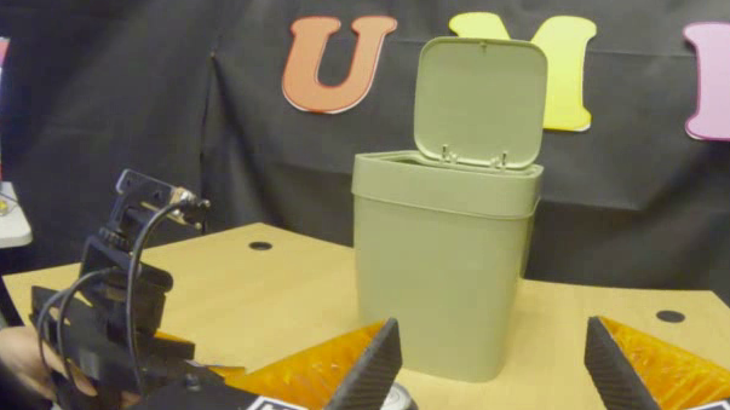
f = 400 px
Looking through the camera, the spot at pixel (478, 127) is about 21 in away.
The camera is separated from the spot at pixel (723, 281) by 22 in.
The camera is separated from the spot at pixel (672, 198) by 23 in.
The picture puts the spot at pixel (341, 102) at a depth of 38 in.
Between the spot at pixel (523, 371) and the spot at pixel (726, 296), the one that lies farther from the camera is the spot at pixel (726, 296).
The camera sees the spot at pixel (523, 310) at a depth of 25 in.
